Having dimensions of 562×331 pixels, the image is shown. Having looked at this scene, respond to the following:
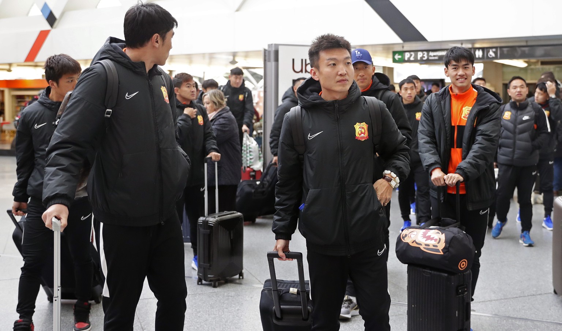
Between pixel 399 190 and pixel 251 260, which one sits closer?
pixel 251 260

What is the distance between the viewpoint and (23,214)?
3.82 m

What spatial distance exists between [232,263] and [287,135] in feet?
7.97

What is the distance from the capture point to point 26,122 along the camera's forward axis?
135 inches

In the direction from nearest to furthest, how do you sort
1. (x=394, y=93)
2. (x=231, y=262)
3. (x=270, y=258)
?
(x=270, y=258)
(x=394, y=93)
(x=231, y=262)

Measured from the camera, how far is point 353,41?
12.3 metres

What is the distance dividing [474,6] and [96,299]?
380 inches

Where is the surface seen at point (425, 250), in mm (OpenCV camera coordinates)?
(799, 472, 2941)

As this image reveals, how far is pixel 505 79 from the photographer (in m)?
14.1

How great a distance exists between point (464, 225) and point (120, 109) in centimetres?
237

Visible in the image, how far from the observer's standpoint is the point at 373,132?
2.54m

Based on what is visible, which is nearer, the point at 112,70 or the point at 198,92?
the point at 112,70

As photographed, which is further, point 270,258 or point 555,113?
point 555,113

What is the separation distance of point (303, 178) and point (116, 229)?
90cm

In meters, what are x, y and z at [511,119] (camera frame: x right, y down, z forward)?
(2.81, -0.56, 6.50)

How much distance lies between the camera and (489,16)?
10758 mm

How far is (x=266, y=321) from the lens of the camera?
292cm

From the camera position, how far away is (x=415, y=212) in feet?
25.4

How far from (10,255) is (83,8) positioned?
13.4m

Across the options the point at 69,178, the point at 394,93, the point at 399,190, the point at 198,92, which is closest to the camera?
the point at 69,178

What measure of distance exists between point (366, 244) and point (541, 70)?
518 inches

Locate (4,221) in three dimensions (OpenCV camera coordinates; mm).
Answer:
(-3980, 809, 7672)

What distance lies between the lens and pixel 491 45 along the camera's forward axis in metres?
11.3
